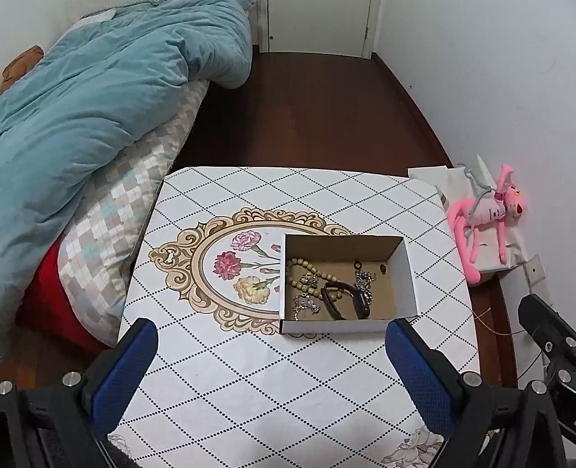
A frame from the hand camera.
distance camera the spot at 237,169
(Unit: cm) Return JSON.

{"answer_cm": 53.8}

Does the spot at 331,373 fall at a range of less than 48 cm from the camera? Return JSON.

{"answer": true}

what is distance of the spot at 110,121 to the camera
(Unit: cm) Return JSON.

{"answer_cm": 41.8}

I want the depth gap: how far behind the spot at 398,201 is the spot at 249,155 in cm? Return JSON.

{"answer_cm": 69.2}

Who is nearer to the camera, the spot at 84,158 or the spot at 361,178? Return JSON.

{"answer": "spot at 84,158"}

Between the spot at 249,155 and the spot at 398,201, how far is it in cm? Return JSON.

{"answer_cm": 84.5}

